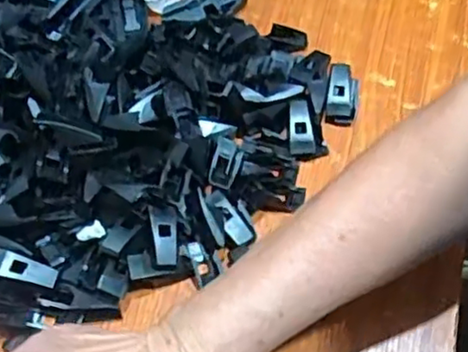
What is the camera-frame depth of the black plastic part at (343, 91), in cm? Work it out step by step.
Edges: (347, 64), (338, 125)
True size parallel to the image plane ≈ 4.6 cm
Size in pixels = sqrt((347 - 338)^2 + (125 - 64)^2) = 62 px
Focal length ≈ 640 px
Depth = focal length * true size / size in pixels = 640 * 4.6 / 62 = 47.5 cm
